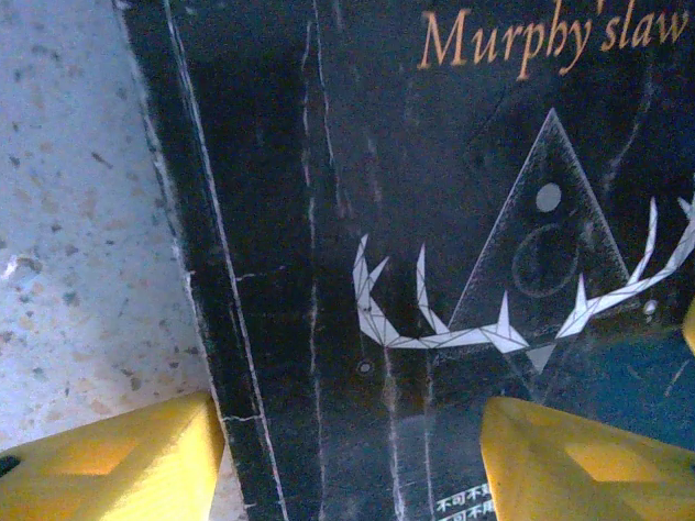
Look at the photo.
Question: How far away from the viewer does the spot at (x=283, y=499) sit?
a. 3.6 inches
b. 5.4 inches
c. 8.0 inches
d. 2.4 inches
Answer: a

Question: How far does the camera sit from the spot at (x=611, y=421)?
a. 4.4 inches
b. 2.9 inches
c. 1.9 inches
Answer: a

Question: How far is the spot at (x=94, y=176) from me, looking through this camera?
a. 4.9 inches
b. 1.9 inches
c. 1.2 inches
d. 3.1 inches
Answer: d

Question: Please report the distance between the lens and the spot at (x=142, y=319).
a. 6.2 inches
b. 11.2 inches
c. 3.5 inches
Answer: c

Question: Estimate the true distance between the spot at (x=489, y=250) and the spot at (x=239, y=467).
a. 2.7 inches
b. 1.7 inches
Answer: a

